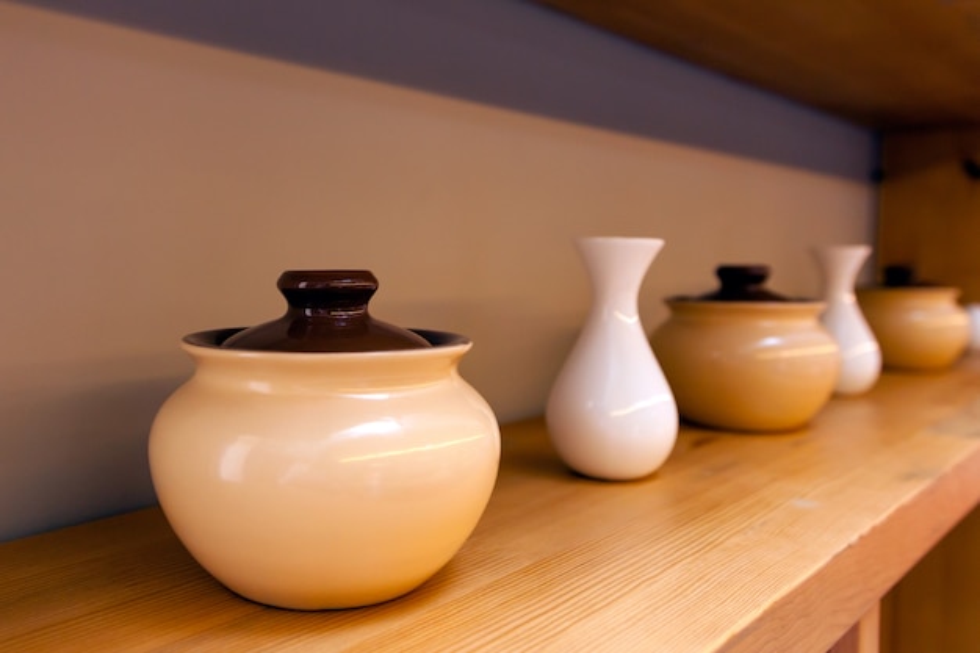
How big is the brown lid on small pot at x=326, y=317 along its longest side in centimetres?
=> 7.7 centimetres.
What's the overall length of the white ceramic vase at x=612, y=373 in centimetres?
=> 11.9 centimetres.
